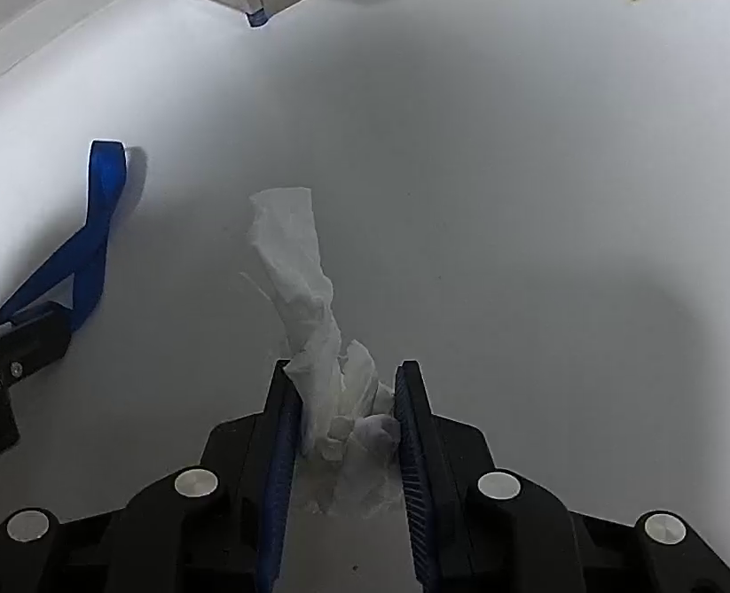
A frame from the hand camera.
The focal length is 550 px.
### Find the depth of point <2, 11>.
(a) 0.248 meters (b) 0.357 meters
(b) 0.357 meters

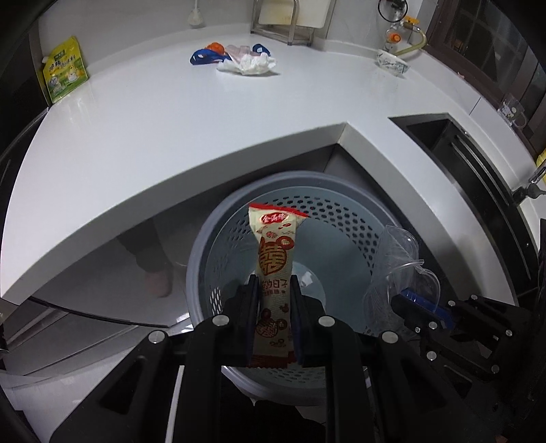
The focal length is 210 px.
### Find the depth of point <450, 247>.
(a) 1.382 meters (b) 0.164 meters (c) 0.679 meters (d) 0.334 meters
(b) 0.164 meters

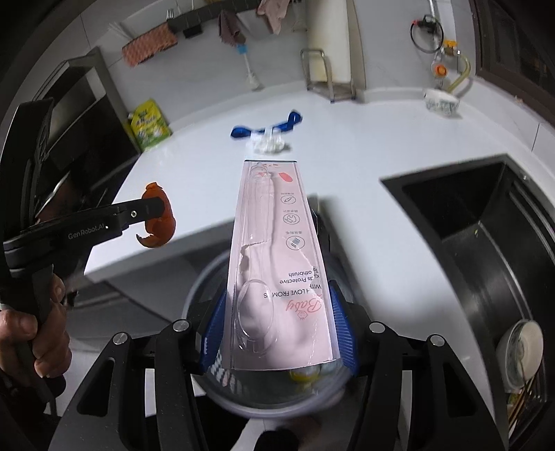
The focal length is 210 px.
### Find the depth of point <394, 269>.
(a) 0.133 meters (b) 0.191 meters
(b) 0.191 meters

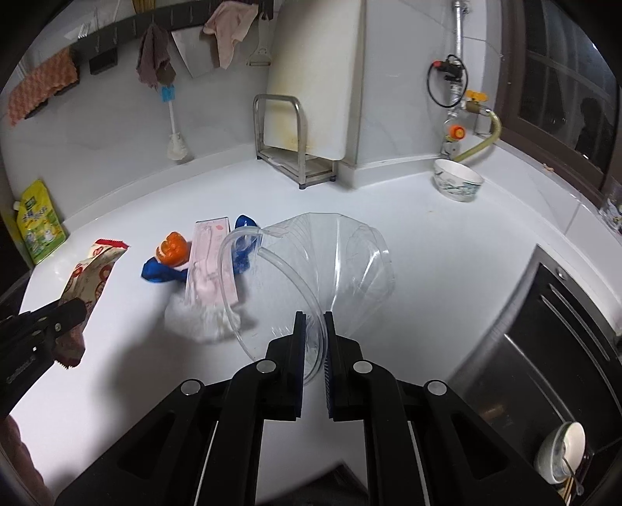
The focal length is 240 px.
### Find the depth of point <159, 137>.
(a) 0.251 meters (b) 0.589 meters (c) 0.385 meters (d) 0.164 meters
(c) 0.385 meters

